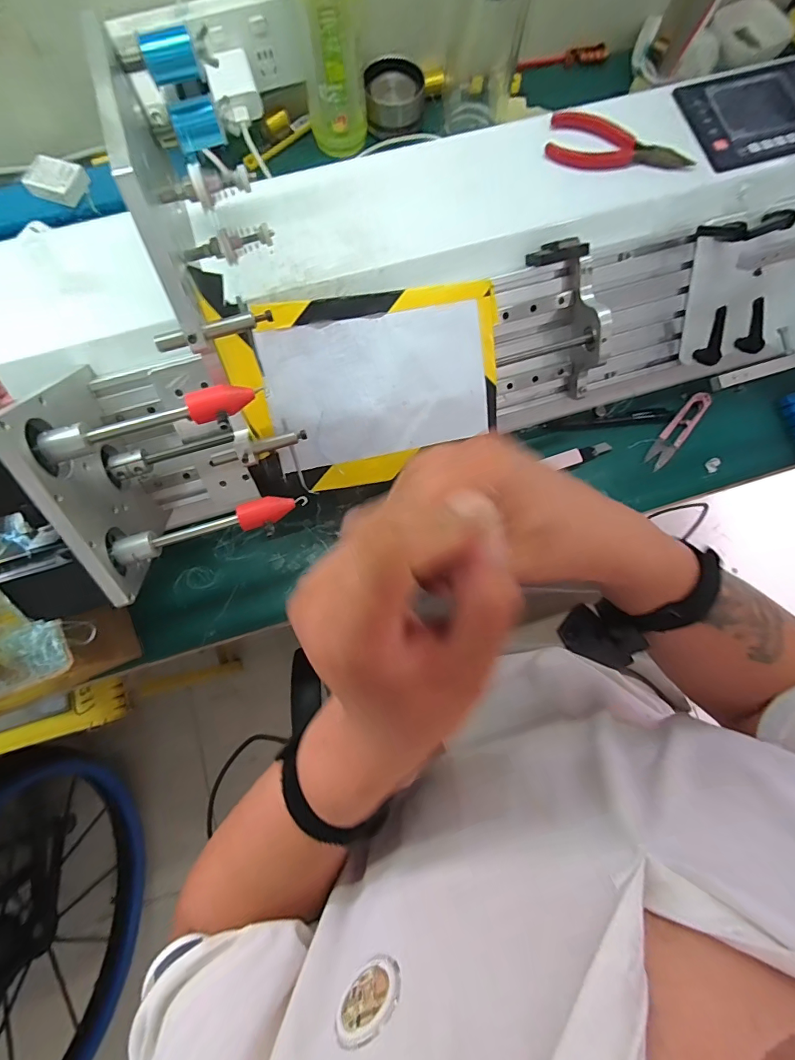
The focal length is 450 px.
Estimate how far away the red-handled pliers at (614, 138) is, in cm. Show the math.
Opposite edges: (552, 130), (688, 158)
True size across the view ~ 11.8 cm
Size in pixels = sqrt((688 - 552)**2 + (158 - 130)**2) = 139 px
Distance from the camera = focal length * true size / size in pixels = 450 * 11.8 / 139 = 38.2 cm
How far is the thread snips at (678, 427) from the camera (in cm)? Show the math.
Opposite edges: (708, 393), (651, 464)
True size across the view ~ 9.4 cm
Size in pixels = sqrt((708 - 651)**2 + (464 - 393)**2) = 91 px
Distance from the camera = focal length * true size / size in pixels = 450 * 9.4 / 91 = 46.5 cm
